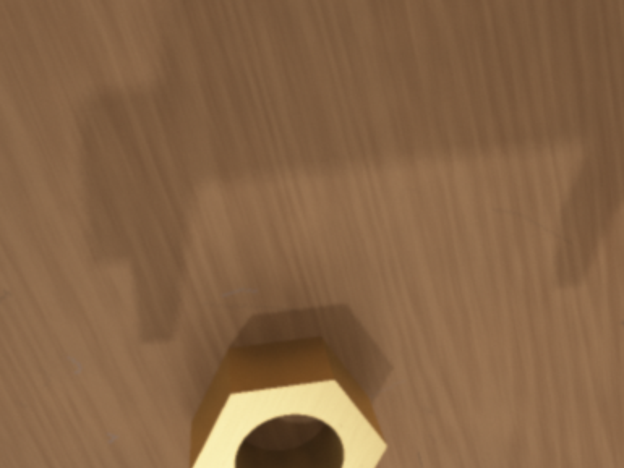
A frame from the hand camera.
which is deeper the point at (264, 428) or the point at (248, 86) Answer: the point at (264, 428)
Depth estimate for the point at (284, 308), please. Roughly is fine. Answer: 17 centimeters
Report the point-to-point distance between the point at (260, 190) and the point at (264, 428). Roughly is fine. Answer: 6 centimeters
